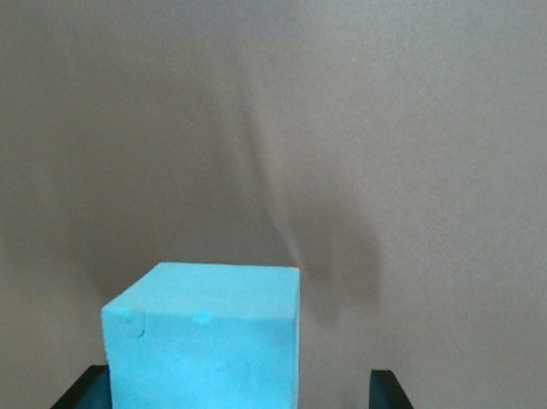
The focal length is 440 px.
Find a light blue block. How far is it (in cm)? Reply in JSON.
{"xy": [202, 335], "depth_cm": 13.3}
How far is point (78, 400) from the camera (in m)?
0.125
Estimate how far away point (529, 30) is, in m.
0.160
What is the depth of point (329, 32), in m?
0.167
